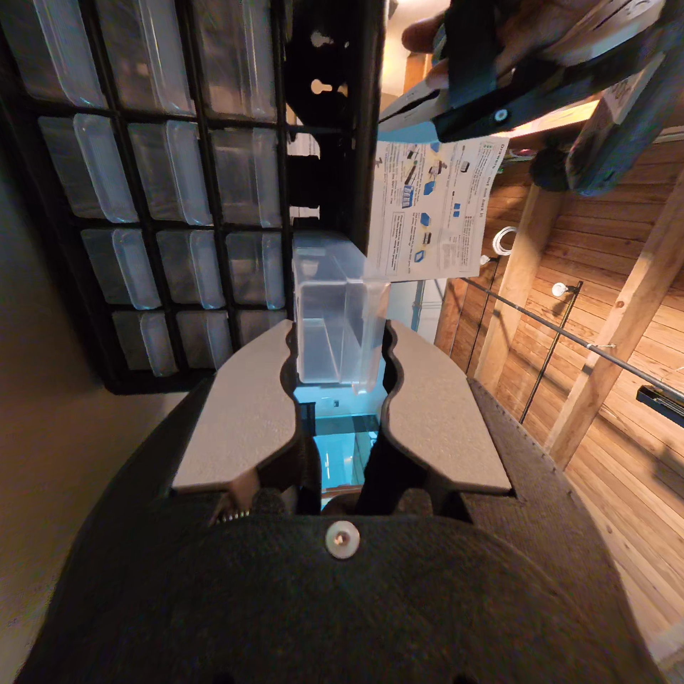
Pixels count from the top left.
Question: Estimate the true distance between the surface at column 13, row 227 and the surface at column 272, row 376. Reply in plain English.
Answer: About 0.20 meters.

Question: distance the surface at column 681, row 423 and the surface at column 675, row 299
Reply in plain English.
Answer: Around 0.92 meters.

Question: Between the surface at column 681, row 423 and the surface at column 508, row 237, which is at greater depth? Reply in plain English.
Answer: The surface at column 508, row 237 is deeper.

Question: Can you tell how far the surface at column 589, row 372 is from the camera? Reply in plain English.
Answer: It's about 2.35 meters away.

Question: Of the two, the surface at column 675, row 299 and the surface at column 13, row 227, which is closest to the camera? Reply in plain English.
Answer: The surface at column 13, row 227 sits closer.

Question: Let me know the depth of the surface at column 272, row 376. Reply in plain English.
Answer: That's 0.09 meters.

